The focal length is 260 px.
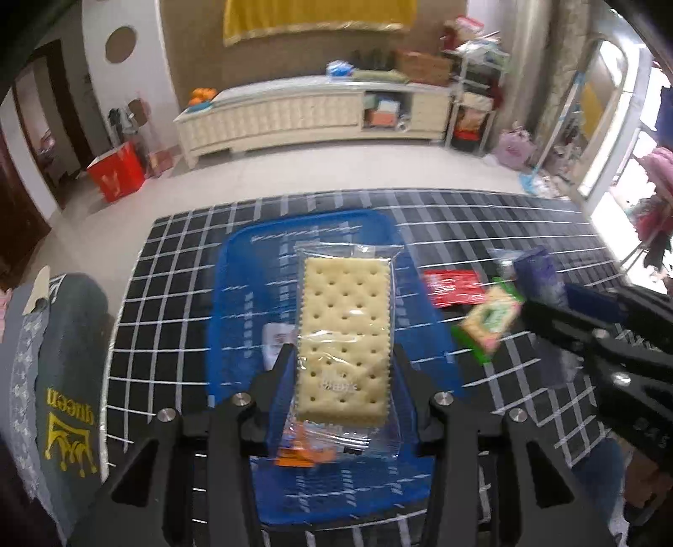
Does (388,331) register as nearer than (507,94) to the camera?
Yes

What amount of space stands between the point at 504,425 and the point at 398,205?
1.468 feet

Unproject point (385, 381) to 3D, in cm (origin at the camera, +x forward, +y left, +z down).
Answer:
(10.5, -2.0, 4.3)

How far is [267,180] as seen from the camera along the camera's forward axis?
1.255 meters

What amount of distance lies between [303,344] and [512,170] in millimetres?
2021

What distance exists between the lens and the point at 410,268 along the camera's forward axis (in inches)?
8.78

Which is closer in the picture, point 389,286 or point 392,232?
point 389,286

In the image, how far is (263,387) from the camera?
84 millimetres

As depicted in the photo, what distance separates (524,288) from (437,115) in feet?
5.762

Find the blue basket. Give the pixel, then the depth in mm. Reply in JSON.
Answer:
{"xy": [236, 269], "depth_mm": 247}

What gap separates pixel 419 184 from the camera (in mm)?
1244

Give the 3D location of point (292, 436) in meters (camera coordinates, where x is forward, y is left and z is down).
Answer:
(0.215, 0.046, 0.149)

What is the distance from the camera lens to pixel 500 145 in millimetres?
1379

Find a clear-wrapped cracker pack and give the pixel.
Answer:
[345,333]

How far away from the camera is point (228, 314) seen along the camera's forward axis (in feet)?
0.685

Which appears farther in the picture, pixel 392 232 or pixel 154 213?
pixel 154 213

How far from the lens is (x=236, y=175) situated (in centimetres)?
130.3

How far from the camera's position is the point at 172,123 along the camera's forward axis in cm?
134.1

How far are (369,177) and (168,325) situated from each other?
46.94 inches
